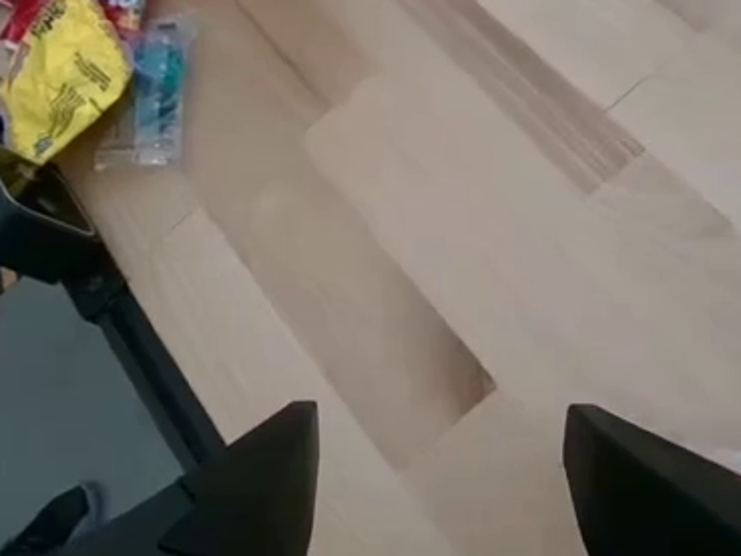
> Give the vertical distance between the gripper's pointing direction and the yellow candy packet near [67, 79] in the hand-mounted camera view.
Up: 5.2 cm.
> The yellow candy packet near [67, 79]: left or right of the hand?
Left.
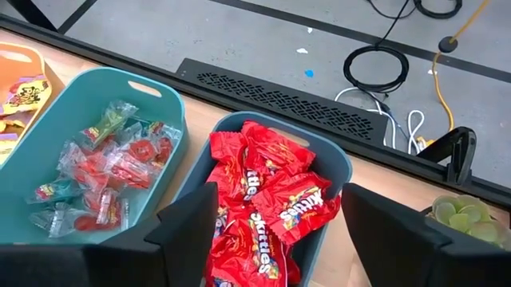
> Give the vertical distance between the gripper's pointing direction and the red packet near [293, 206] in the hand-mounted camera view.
Down: 8.5 cm.
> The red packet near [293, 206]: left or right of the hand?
Right.
